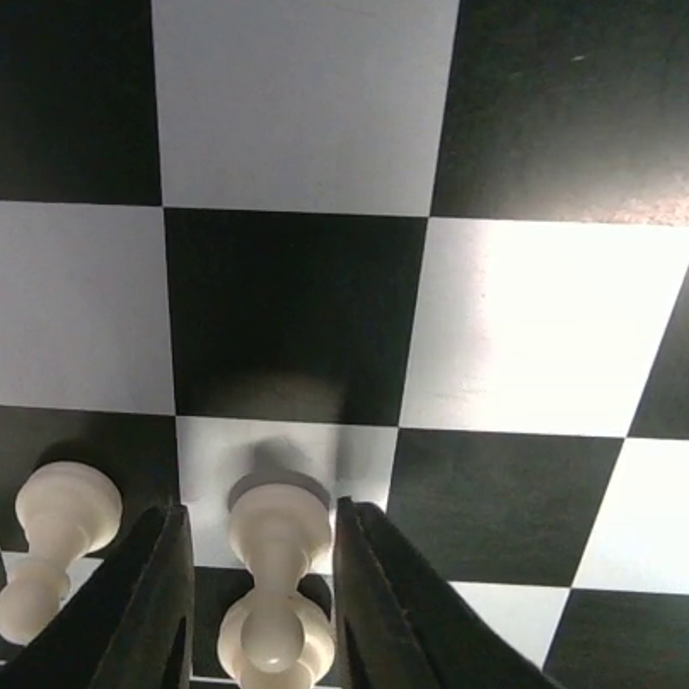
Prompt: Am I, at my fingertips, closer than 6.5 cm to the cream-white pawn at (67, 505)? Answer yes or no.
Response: Yes.

